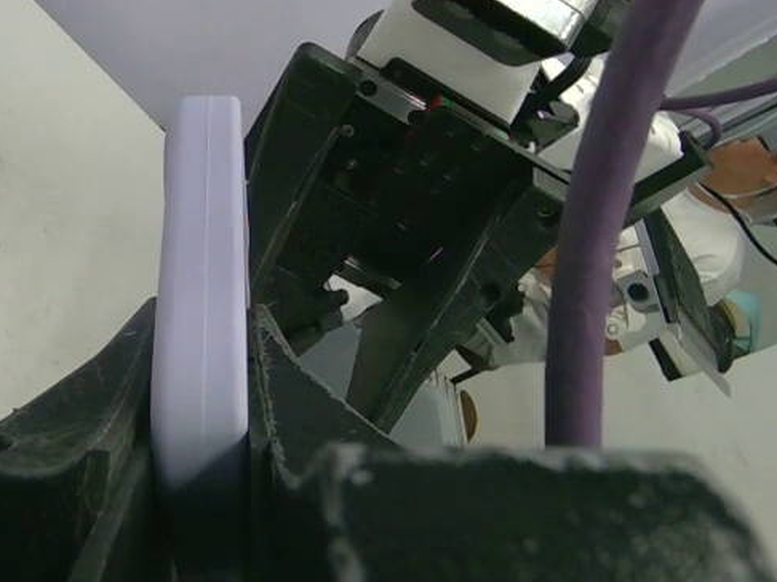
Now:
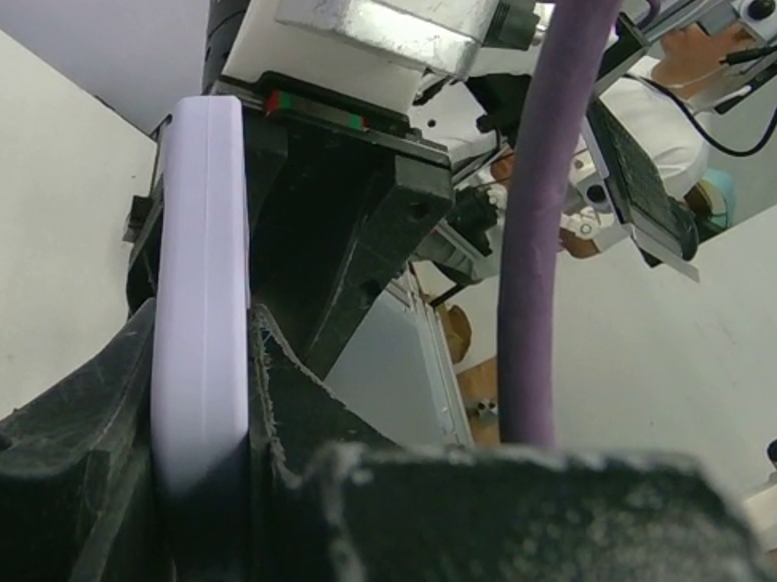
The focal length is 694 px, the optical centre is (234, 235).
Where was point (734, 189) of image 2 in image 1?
[760, 313]
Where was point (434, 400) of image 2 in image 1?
hidden
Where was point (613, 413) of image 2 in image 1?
hidden
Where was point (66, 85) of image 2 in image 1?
[136, 112]
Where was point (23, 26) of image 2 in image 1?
[102, 50]
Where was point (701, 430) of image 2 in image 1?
hidden
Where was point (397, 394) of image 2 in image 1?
hidden
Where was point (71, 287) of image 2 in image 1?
[120, 304]
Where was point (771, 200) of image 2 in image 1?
out of view
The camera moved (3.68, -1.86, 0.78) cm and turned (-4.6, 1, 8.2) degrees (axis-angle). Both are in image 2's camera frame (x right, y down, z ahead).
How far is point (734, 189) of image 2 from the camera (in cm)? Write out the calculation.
Same point in image 1: (760, 313)
Lens distortion: too large to triangulate
Estimated depth: about 238.8 cm
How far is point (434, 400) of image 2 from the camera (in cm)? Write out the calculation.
Same point in image 1: hidden, so can't triangulate
Estimated depth: about 98.1 cm
